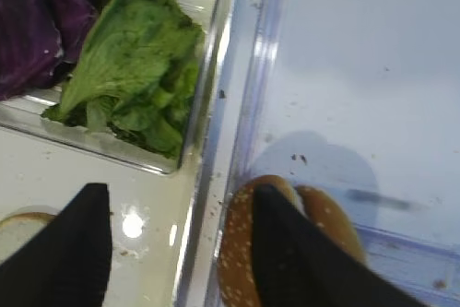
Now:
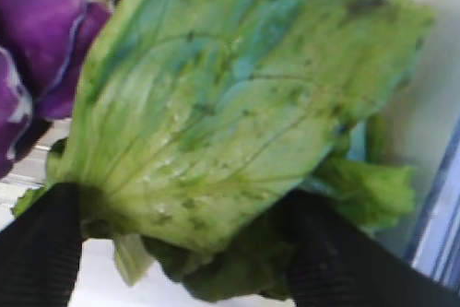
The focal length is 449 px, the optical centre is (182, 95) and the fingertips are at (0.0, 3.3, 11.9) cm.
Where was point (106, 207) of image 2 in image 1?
[87, 87]
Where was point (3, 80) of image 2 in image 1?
[55, 41]
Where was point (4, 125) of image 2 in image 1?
[52, 58]
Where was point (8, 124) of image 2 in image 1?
[54, 58]
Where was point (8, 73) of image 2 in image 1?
[57, 38]
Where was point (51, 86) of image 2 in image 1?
[71, 46]
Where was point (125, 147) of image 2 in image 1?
[98, 68]
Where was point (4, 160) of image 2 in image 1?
[48, 75]
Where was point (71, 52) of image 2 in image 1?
[81, 33]
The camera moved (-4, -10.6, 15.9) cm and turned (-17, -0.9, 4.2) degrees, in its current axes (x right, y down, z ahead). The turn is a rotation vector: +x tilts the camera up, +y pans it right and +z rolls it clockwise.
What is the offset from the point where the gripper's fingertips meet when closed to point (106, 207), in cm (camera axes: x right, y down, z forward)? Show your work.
In image 1: (87, 87)
Lens distortion: small
With the camera's turn undone = (87, 87) rotated by (17, 0.9, -4.2) degrees = (85, -43)
Shift in y = -43 - 207 = -250 px
Pixels from centre = -43 - 95 = -138 px
Depth = (focal length * move down - pixels from centre * move ahead) / shift = (449 * (-10.6) - (-138) * 15.9) / (-250) = (-4759.4 - (-2194.2)) / (-250) = -2565.2 / (-250) = 10.3 cm
Right of the camera = (x - centre x) * depth / focal length = (106 - 182) * 10.3 / 449 = -1.7 cm
Down from the camera = (y - centre y) * depth / focal length = (207 - 95) * 10.3 / 449 = 2.6 cm
From the fingertips = (right, down, depth) - fingertips = (-1.7, 2.6, 10.3) - (0.0, 3.3, 11.9) = (-1.7, -0.7, -1.6) cm
Is that point where the fingertips would close? maybe
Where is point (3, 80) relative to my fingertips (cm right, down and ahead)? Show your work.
In image 1: (55, 41)
Lens distortion: small
With the camera's turn undone = (55, 41) rotated by (17, 0.9, -4.2) degrees = (44, -92)
Shift in y = -92 - 80 = -172 px
Pixels from centre = -92 - 95 = -187 px
Depth = (focal length * move down - pixels from centre * move ahead) / shift = (449 * (-10.6) - (-187) * 15.9) / (-172) = (-4759.4 - (-2973.3)) / (-172) = -1786.1 / (-172) = 10.4 cm
Right of the camera = (x - centre x) * depth / focal length = (3 - 182) * 10.4 / 449 = -4.1 cm
Down from the camera = (y - centre y) * depth / focal length = (80 - 95) * 10.4 / 449 = -0.3 cm
From the fingertips = (right, down, depth) - fingertips = (-4.1, -0.3, 10.4) - (0.0, 3.3, 11.9) = (-4.1, -3.6, -1.5) cm
Is that point where the fingertips would close? no
